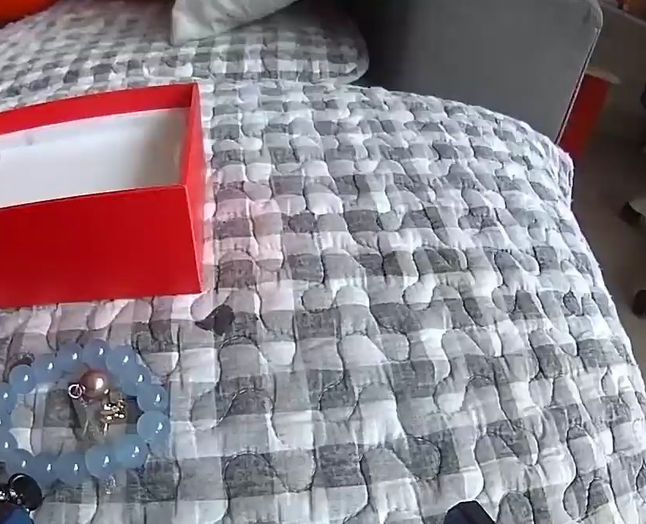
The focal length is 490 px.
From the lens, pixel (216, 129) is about thirty centimetres away.
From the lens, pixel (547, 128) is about forty-four centimetres away.
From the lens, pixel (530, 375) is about twenty centimetres away.
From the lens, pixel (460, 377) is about nineteen centimetres away.
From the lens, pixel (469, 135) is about thirty-three centimetres away.
